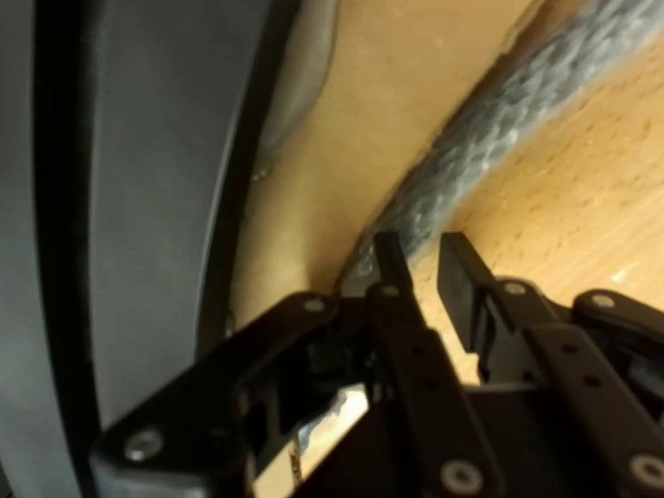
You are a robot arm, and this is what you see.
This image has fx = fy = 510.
**Question:** Let me know the depth of the grooved board at <164, 173>.
(a) 3 centimeters
(b) 5 centimeters
(c) 11 centimeters
(d) 8 centimeters
**Answer:** c

**Question:** Measure how far point <646, 317> and point <270, 317> are from each other.
(a) 18 centimeters
(b) 12 centimeters
(c) 8 centimeters
**Answer:** c

**Question:** When you look at this photo, can you tell me which of the two, point <270, 317> or point <444, 319>, is positioned farther away from the camera that took it?
(a) point <444, 319>
(b) point <270, 317>
**Answer:** a

**Question:** What is the Euclidean distance between the grooved board at <164, 173> and point <559, 206>?
(a) 6 centimeters
(b) 27 centimeters
(c) 3 centimeters
(d) 13 centimeters
**Answer:** d

**Question:** What's the depth to point <646, 317>?
(a) 11 centimeters
(b) 6 centimeters
**Answer:** a

**Question:** Is the distance from the camera to point <518, 54> smaller than the distance from the camera to point <559, 206>?
(a) Yes
(b) No
**Answer:** a

**Question:** Compute the depth of point <361, 449> in camera coordinates.
(a) 8 centimeters
(b) 17 centimeters
**Answer:** a

